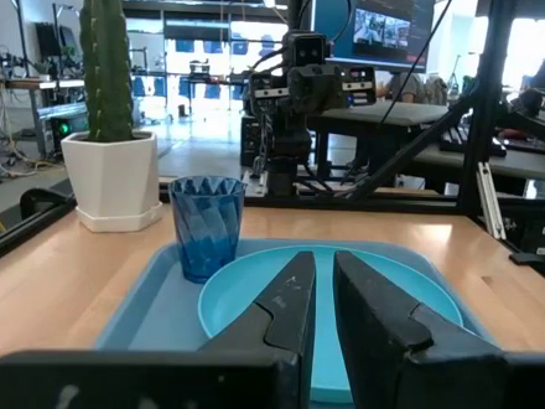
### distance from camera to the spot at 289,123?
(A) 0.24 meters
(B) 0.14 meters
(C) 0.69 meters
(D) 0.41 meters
C

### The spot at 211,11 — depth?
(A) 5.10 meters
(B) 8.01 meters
A

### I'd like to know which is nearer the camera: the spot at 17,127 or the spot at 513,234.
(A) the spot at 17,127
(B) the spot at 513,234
B

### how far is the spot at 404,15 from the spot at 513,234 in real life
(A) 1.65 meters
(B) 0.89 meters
B

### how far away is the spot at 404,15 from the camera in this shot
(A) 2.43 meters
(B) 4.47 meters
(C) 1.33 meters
C

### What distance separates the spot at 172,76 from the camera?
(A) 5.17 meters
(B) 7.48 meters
A

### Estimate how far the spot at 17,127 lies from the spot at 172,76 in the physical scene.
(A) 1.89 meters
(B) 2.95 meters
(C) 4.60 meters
A

